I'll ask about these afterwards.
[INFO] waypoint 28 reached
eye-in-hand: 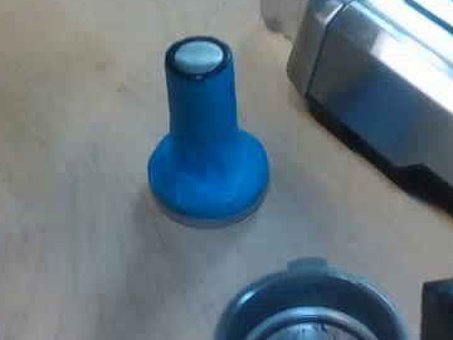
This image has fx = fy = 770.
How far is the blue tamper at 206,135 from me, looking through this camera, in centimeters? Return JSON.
{"value_cm": 29.0}
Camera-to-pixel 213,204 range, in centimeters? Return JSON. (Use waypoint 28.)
{"value_cm": 30.3}
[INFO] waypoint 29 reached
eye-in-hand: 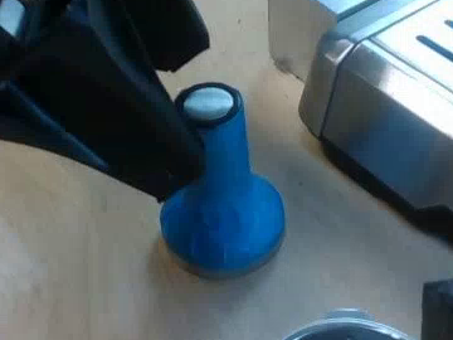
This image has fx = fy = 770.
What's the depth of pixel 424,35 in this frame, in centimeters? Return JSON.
{"value_cm": 30.9}
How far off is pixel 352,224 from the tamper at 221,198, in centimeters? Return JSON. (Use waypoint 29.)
{"value_cm": 6.3}
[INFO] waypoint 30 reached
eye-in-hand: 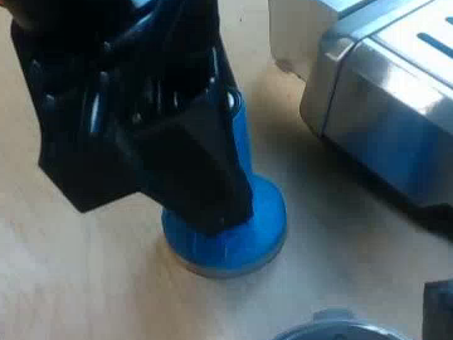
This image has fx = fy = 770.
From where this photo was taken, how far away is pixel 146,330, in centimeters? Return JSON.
{"value_cm": 28.8}
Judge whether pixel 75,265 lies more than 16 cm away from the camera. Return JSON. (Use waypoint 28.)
{"value": true}
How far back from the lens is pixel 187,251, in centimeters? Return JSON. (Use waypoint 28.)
{"value_cm": 30.5}
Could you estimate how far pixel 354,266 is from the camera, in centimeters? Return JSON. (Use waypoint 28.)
{"value_cm": 29.8}
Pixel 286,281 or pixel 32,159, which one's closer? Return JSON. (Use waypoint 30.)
{"value": "pixel 286,281"}
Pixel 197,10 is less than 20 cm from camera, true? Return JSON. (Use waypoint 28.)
{"value": false}
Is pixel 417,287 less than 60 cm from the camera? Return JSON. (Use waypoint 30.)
{"value": true}
